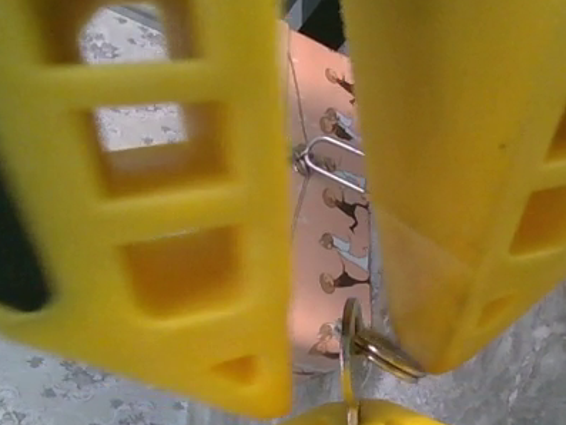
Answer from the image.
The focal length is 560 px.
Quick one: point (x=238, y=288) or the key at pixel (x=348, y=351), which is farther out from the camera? key at pixel (x=348, y=351)
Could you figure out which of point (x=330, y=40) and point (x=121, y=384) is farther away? point (x=121, y=384)
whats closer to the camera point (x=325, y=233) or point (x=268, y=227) point (x=268, y=227)
